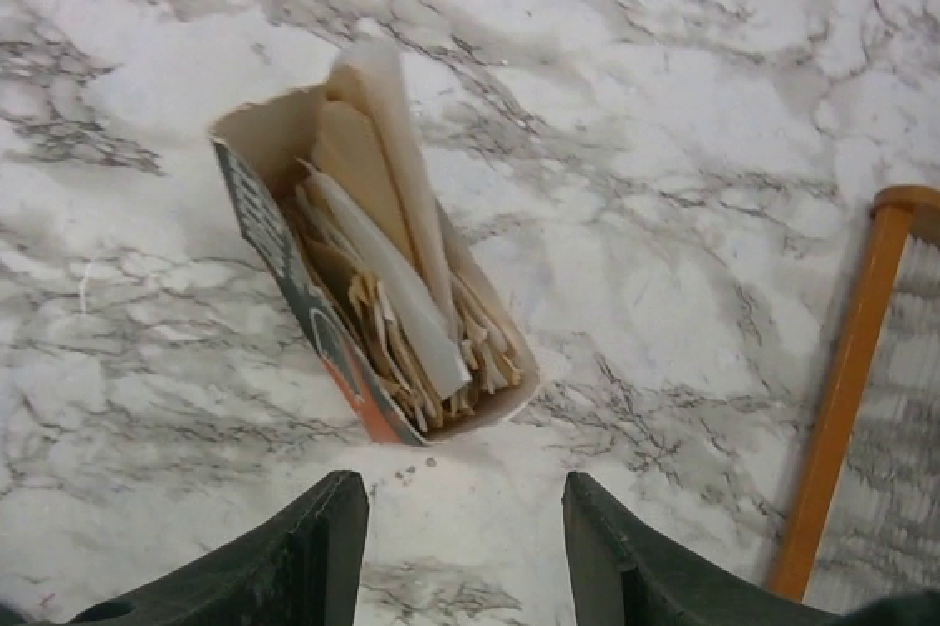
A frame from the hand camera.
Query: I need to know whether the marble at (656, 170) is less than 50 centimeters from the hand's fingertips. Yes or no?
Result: Yes.
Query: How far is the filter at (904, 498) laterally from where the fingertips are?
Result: 29.0 centimeters to the right, approximately.
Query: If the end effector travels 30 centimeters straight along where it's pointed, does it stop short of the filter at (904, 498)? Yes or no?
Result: No.
